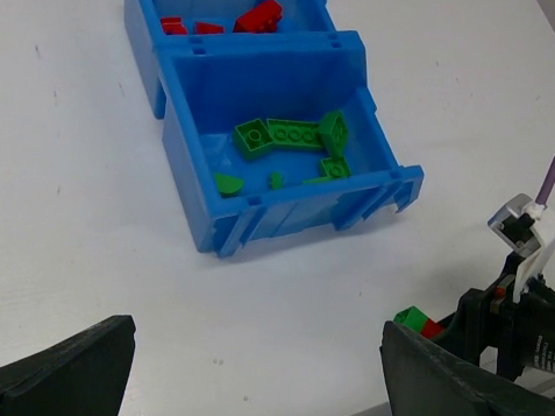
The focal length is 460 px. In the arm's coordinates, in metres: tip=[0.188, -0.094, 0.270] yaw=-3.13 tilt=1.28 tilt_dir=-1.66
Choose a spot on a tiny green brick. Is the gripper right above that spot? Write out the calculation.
Tiny green brick: at (228, 185)
Going straight down, the gripper lands at: (168, 407)
Gap right in the picture ≈ 0.033 m
Gap up in the picture ≈ 0.196 m
Picture right, in the arm's axes = (cos(yaw), sin(yaw)) = (cos(-3.13), sin(-3.13)) = (-1.000, -0.012)
Picture up, in the arm's axes = (-sin(yaw), cos(yaw)) = (0.012, -1.000)
Move = gap right × picture right + gap up × picture up = 0.033 × (-1.000, -0.012) + 0.196 × (0.012, -1.000) = (-0.031, -0.196) m
New position = tip + move = (0.188, -0.094) + (-0.031, -0.196) = (0.157, -0.290) m
Length of the move = √((-0.031)² + (-0.196)²) = 0.198 m
Lined up (within 0.02 m)? 0.198 ≥ 0.02, so no
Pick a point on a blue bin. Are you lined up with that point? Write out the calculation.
Blue bin: at (222, 84)
Going straight down, the gripper lands at: (168, 407)
Gap right in the picture ≈ 0.015 m
Gap up in the picture ≈ 0.276 m
Picture right, in the arm's axes = (cos(yaw), sin(yaw)) = (cos(-3.13), sin(-3.13)) = (-1.000, -0.012)
Picture up, in the arm's axes = (-sin(yaw), cos(yaw)) = (0.012, -1.000)
Move = gap right × picture right + gap up × picture up = 0.015 × (-1.000, -0.012) + 0.276 × (0.012, -1.000) = (-0.012, -0.276) m
New position = tip + move = (0.188, -0.094) + (-0.012, -0.276) = (0.176, -0.370) m
Length of the move = √((-0.012)² + (-0.276)²) = 0.276 m
Lined up (within 0.02 m)? 0.276 ≥ 0.02, so no
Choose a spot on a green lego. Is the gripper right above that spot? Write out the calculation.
Green lego: at (251, 136)
Going straight down, the gripper lands at: (168, 407)
Gap right in the picture ≈ 0.059 m
Gap up in the picture ≈ 0.274 m
Picture right, in the arm's axes = (cos(yaw), sin(yaw)) = (cos(-3.13), sin(-3.13)) = (-1.000, -0.012)
Picture up, in the arm's axes = (-sin(yaw), cos(yaw)) = (0.012, -1.000)
Move = gap right × picture right + gap up × picture up = 0.059 × (-1.000, -0.012) + 0.274 × (0.012, -1.000) = (-0.056, -0.275) m
New position = tip + move = (0.188, -0.094) + (-0.056, -0.275) = (0.132, -0.369) m
Length of the move = √((-0.056)² + (-0.275)²) = 0.281 m
Lined up (within 0.02 m)? 0.281 ≥ 0.02, so no
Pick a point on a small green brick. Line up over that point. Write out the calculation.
Small green brick: at (292, 134)
Going straight down, the gripper lands at: (168, 407)
Gap right in the picture ≈ 0.105 m
Gap up in the picture ≈ 0.291 m
Picture right, in the arm's axes = (cos(yaw), sin(yaw)) = (cos(-3.13), sin(-3.13)) = (-1.000, -0.012)
Picture up, in the arm's axes = (-sin(yaw), cos(yaw)) = (0.012, -1.000)
Move = gap right × picture right + gap up × picture up = 0.105 × (-1.000, -0.012) + 0.291 × (0.012, -1.000) = (-0.102, -0.292) m
New position = tip + move = (0.188, -0.094) + (-0.102, -0.292) = (0.086, -0.386) m
Length of the move = √((-0.102)² + (-0.292)²) = 0.309 m
Already lined up (within 0.02 m)? 0.309 ≥ 0.02, so no
